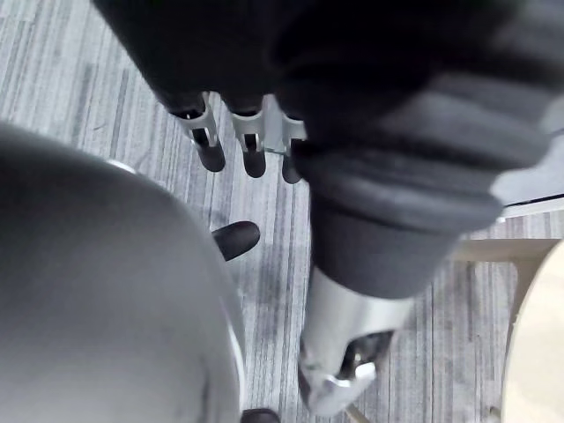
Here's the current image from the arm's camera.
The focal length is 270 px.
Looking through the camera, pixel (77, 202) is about 11.3 cm away.
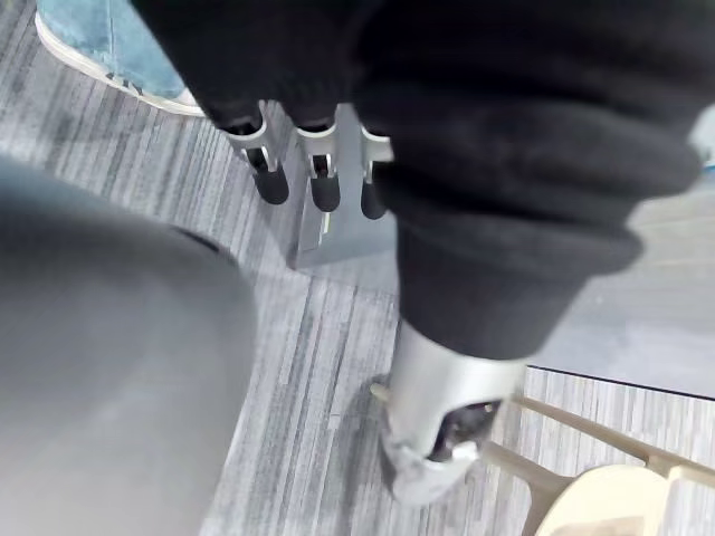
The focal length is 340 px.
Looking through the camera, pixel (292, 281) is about 66.1 cm away.
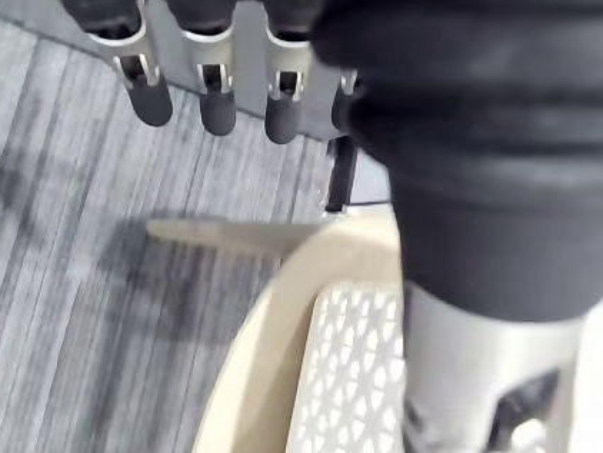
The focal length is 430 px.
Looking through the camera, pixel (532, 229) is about 5.2 cm away.
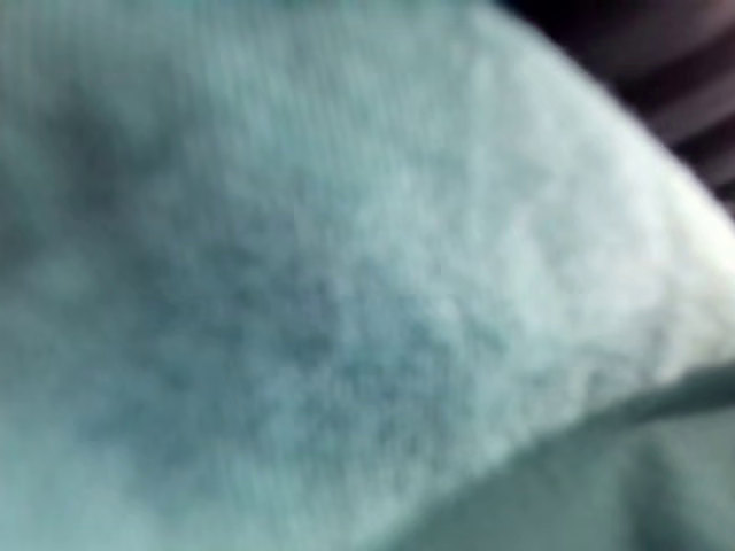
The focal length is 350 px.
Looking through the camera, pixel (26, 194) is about 7.8 cm away.
